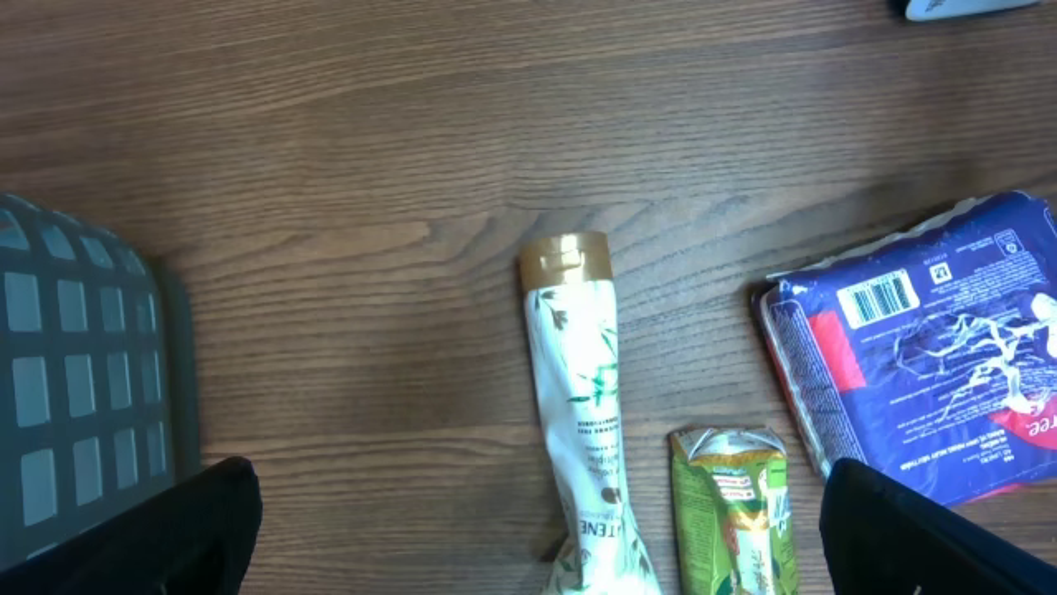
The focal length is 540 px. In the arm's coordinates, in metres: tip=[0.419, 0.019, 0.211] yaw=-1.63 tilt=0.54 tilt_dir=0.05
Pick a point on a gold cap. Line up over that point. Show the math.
Gold cap: at (564, 258)
Going straight down, the gripper lands at: (550, 397)
Offset right in the image ≈ 0.007 m
Offset up in the image ≈ 0.069 m
Image right, in the arm's axes = (cos(yaw), sin(yaw)) = (cos(-1.63), sin(-1.63)) = (-0.059, -0.998)
Image up, in the arm's axes = (-sin(yaw), cos(yaw)) = (0.998, -0.059)
Move = offset right · image right + offset up · image up = 0.007 · (-0.059, -0.998) + 0.069 · (0.998, -0.059) = (0.068, -0.011) m
Goal = tip + move = (0.419, 0.019) + (0.068, -0.011) = (0.487, 0.008) m
Length of the move = √(0.068² + (-0.011)²) = 0.069 m
Lined up already (within 0.02 m)? 0.069 ≥ 0.02, so no
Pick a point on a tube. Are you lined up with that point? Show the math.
Tube: at (603, 564)
Going straight down, the gripper lands at: (550, 397)
Offset right in the image ≈ 0.026 m
Offset up in the image ≈ -0.076 m
Image right, in the arm's axes = (cos(yaw), sin(yaw)) = (cos(-1.63), sin(-1.63)) = (-0.059, -0.998)
Image up, in the arm's axes = (-sin(yaw), cos(yaw)) = (0.998, -0.059)
Move = offset right · image right + offset up · image up = 0.026 · (-0.059, -0.998) + (-0.076) · (0.998, -0.059) = (-0.077, -0.021) m
Goal = tip + move = (0.419, 0.019) + (-0.077, -0.021) = (0.342, -0.002) m
Length of the move = √((-0.077)² + (-0.021)²) = 0.080 m
Lined up (within 0.02 m)? 0.080 ≥ 0.02, so no
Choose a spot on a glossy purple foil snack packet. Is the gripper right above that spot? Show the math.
Glossy purple foil snack packet: at (909, 324)
Going straight down, the gripper lands at: (550, 397)
Offset right in the image ≈ 0.164 m
Offset up in the image ≈ 0.036 m
Image right, in the arm's axes = (cos(yaw), sin(yaw)) = (cos(-1.63), sin(-1.63)) = (-0.059, -0.998)
Image up, in the arm's axes = (-sin(yaw), cos(yaw)) = (0.998, -0.059)
Move = offset right · image right + offset up · image up = 0.164 · (-0.059, -0.998) + 0.036 · (0.998, -0.059) = (0.026, -0.166) m
Goal = tip + move = (0.419, 0.019) + (0.026, -0.166) = (0.445, -0.147) m
Length of the move = √(0.026² + (-0.166)²) = 0.168 m
Lined up (within 0.02 m)? 0.168 ≥ 0.02, so no
